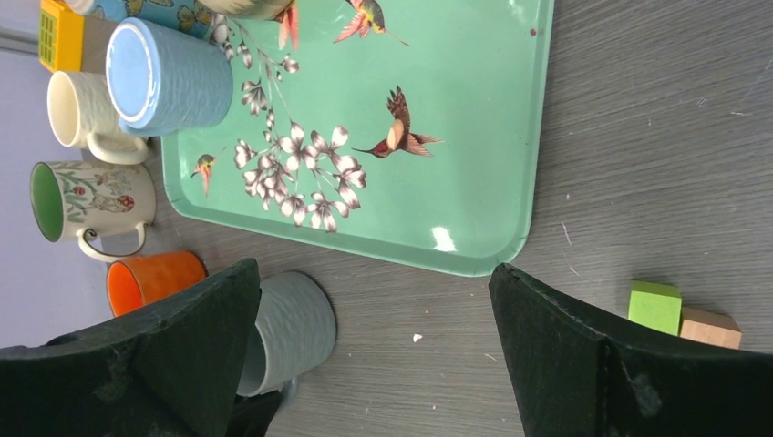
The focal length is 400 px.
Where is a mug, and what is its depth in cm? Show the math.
Position in the image: (92, 196)
Edge pixels: (92, 161), (92, 258)
Span in pixels = 258 - 161 = 97 px
Actual span: about 12.3 cm
Distance = focal length * actual span / span in pixels = 400 * 12.3 / 97 = 50.7 cm
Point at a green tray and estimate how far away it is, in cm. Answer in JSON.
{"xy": [441, 218], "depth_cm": 31.2}
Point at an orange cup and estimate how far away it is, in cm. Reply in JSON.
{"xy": [146, 278], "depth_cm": 44.3}
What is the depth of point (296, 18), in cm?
36.2
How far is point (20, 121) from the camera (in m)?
0.665
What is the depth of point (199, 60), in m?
0.389
